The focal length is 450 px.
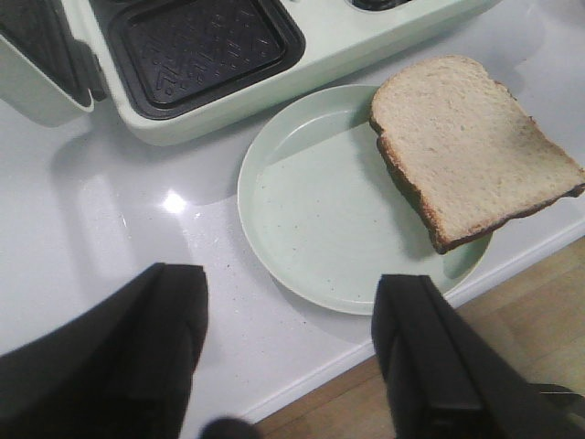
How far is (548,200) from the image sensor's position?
0.972 ft

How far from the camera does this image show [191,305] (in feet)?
0.327

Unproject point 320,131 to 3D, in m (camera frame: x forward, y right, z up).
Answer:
(0.366, 0.022, 0.056)

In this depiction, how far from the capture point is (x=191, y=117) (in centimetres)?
31.8

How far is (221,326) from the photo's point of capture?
1.020ft

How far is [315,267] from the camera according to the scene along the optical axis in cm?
31.7

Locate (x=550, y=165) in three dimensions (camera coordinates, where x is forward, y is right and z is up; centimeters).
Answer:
(30.7, 17.5, 2.3)

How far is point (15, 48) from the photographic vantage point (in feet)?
0.736

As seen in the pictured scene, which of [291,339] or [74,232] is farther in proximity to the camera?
[74,232]

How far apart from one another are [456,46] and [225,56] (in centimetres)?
21.0

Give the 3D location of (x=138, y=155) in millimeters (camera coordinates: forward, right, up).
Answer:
(377, -130, 37)

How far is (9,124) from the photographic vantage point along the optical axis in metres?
0.402

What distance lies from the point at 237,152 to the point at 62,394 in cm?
31.3

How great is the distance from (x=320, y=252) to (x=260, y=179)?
7.5 cm

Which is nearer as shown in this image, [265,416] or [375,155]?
[265,416]

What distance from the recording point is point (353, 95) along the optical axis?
0.369 meters

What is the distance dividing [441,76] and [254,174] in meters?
0.162

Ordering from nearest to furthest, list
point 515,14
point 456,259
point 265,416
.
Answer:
point 265,416
point 456,259
point 515,14

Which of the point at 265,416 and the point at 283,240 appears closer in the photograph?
the point at 265,416

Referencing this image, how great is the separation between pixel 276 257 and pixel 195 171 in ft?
0.341

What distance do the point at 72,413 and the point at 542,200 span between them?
0.302 metres

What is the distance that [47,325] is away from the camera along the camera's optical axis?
0.322 meters

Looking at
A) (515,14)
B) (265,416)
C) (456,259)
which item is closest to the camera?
(265,416)
